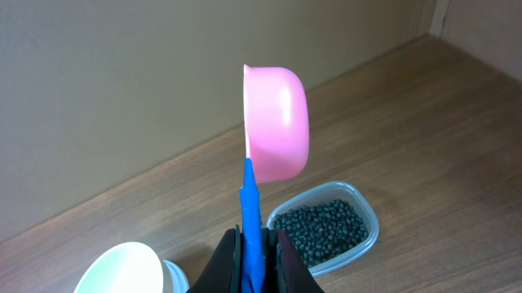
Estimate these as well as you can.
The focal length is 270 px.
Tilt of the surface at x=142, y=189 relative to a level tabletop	0 deg
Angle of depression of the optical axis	50 deg
